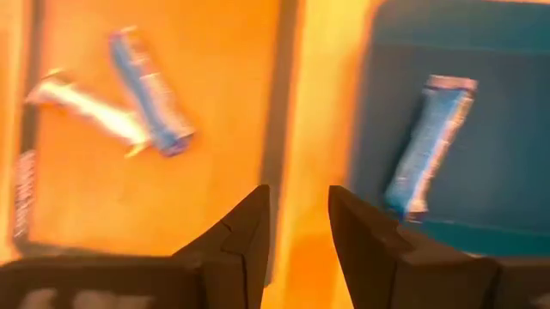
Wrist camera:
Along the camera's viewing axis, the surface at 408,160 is 24.2 cm out.
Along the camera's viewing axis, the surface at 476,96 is 25.2 cm out.
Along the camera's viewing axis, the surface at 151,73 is 27.7 cm out.
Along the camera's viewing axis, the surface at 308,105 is 27.2 cm out.
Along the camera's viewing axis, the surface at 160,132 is 27.2 cm out.
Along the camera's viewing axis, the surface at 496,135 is 25.0 cm out.
